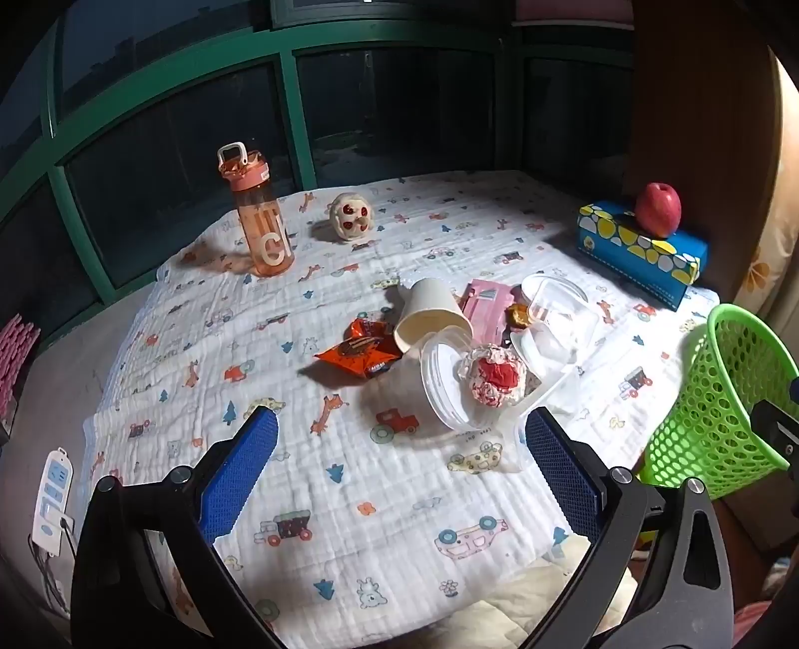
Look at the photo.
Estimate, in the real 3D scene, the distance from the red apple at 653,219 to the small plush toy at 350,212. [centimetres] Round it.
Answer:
50 cm
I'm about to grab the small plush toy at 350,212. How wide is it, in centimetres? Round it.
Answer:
8 cm
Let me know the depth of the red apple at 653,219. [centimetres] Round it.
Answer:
32 cm
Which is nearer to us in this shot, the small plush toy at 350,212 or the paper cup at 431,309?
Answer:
the paper cup
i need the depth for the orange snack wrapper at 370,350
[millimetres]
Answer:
312 mm
